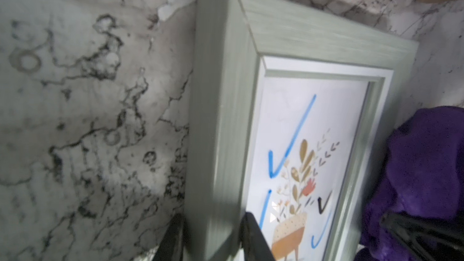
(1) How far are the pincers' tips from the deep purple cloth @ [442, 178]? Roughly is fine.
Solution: 14 cm
